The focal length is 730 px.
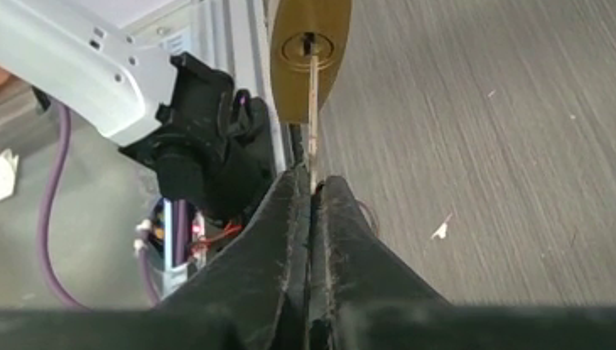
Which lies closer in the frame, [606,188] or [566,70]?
[606,188]

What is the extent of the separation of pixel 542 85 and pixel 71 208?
47.3 cm

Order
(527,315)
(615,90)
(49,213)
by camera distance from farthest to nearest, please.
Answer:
1. (49,213)
2. (615,90)
3. (527,315)

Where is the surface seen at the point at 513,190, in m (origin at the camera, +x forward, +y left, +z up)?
(0.527, -0.149, -0.010)

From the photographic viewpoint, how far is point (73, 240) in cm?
72.6

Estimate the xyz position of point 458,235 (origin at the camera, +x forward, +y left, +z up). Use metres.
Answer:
(0.530, -0.108, -0.042)

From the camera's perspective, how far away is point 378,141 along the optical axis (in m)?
0.607

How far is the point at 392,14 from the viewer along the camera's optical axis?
0.676 meters

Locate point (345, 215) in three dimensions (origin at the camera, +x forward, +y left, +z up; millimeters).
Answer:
(116, -6, -6)

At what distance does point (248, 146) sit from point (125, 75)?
6.91 inches

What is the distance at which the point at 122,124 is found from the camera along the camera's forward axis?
511 mm

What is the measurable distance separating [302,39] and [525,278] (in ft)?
1.210

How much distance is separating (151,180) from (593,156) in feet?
1.336

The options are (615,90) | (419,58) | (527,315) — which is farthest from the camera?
(419,58)

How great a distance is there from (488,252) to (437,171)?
0.268ft

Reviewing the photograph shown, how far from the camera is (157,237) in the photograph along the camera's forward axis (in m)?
0.670

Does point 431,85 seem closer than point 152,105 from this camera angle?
No

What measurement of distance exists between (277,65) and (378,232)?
1.310 feet

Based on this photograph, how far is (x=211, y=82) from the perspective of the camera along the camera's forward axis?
1.817 feet

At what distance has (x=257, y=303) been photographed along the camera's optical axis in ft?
0.271

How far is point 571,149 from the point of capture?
0.519m

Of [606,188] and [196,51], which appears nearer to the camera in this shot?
[606,188]

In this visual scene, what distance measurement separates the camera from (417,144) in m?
0.588
